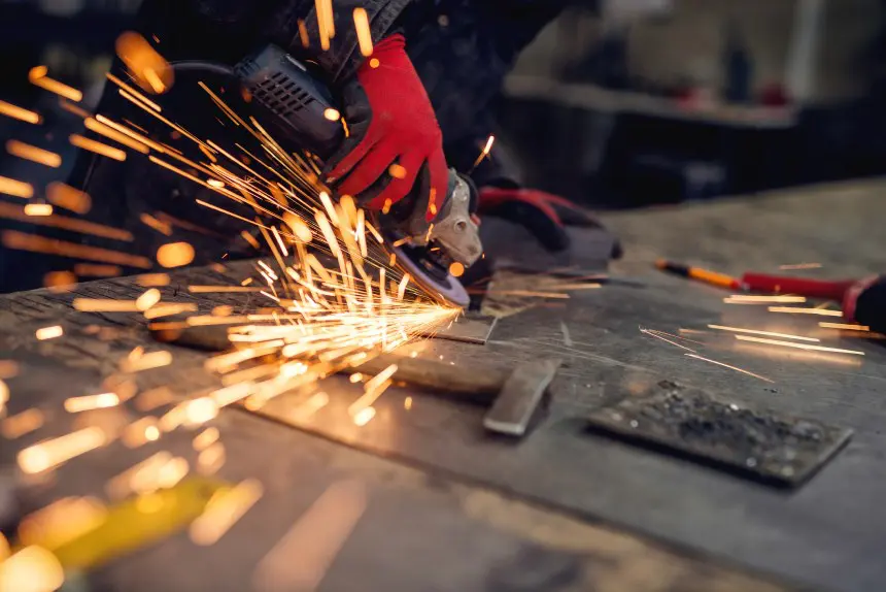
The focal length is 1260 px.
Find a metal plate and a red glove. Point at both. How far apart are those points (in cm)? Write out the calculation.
Metal plate: at (724, 434), depth ≈ 79.2 cm
Red glove: at (388, 134), depth ≈ 94.1 cm
Difference in the image plane ≈ 30.1 cm
Depth difference = 94.1 - 79.2 = 14.9 cm
Straight-line distance = √(difference in the image plane² + depth difference²) = √(30.1² + 14.9²) = 33.6 cm
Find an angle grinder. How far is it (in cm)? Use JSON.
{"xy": [322, 138], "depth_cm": 94.0}
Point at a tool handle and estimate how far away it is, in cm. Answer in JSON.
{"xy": [796, 286], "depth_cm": 119.2}
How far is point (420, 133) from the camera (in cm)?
94.6
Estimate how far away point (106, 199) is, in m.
1.123
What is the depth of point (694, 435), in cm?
79.1
